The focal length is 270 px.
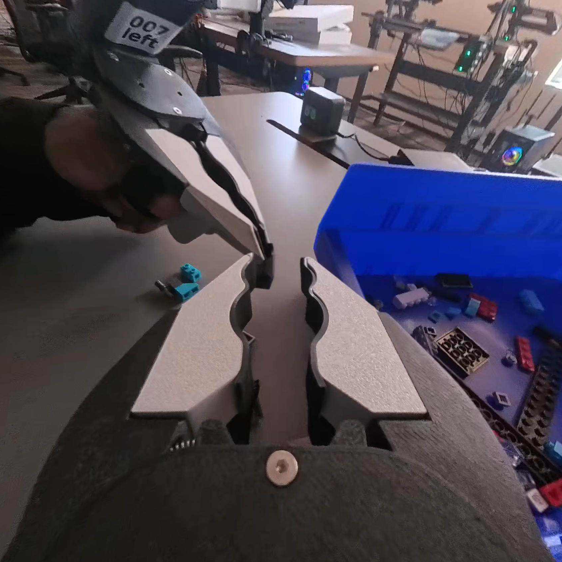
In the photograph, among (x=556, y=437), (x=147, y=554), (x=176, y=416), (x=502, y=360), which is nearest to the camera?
(x=147, y=554)

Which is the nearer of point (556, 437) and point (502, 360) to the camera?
point (556, 437)

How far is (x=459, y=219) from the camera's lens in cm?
23.2

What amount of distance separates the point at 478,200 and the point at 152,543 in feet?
0.915

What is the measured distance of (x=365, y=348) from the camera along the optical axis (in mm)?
81

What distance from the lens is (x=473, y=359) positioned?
0.671ft

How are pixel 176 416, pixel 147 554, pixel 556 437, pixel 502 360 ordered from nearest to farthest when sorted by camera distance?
pixel 147 554, pixel 176 416, pixel 556 437, pixel 502 360

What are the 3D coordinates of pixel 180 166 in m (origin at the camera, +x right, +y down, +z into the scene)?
(-0.059, -0.069, 0.161)

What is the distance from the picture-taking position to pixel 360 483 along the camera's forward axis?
0.049 metres

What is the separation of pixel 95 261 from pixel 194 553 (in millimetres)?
254

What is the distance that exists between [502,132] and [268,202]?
268.3cm

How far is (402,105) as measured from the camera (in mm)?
2666

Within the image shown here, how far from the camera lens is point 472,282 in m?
0.273

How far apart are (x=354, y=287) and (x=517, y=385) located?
0.147 metres

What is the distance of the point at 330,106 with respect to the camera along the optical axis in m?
0.466

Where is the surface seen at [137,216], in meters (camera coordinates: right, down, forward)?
(-0.119, -0.054, 0.224)

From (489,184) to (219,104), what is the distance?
54.1cm

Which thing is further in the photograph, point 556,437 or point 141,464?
point 556,437

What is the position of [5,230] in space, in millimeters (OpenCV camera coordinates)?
(-248, -46, 244)

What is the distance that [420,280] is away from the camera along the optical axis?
26.6 cm

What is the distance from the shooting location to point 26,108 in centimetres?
19.8

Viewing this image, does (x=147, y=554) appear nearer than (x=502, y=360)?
Yes

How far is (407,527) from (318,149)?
20.07 inches
